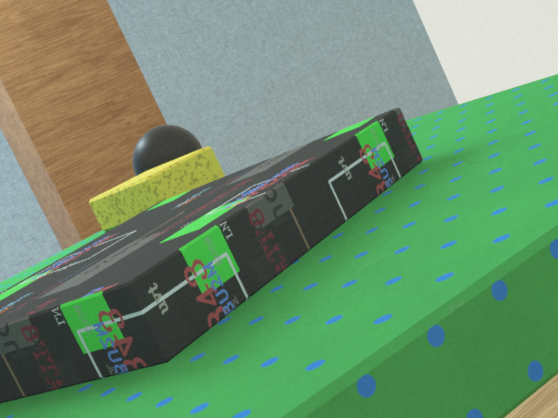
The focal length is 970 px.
1. Is the sponge near column 155, row 187 further away from the camera than the box near column 190, row 260?
A. No
B. Yes
B
2. Give the 3D distance separating the box near column 190, row 260 and the sponge near column 155, row 187.
A. 0.196 m
B. 0.139 m
C. 0.386 m
D. 0.275 m
C
3. Please determine how far apart point column 352, row 211 and point column 26, row 261 are.
A. 4.530 m
B. 1.914 m
C. 6.969 m
D. 2.944 m
D
4. Point column 255, row 214 and point column 24, row 284: which one is nearer to the camera?
A. point column 255, row 214
B. point column 24, row 284
A
5. I wonder if point column 26, row 261 is further away from the camera than point column 99, row 219.
A. No
B. Yes
B
6. I'd like the distance from the camera to point column 149, row 287.
A. 0.168 m
B. 0.744 m
C. 0.276 m
D. 0.453 m
C
7. Is point column 352, row 211 further away from the camera than point column 66, row 107?
A. Yes
B. No
B
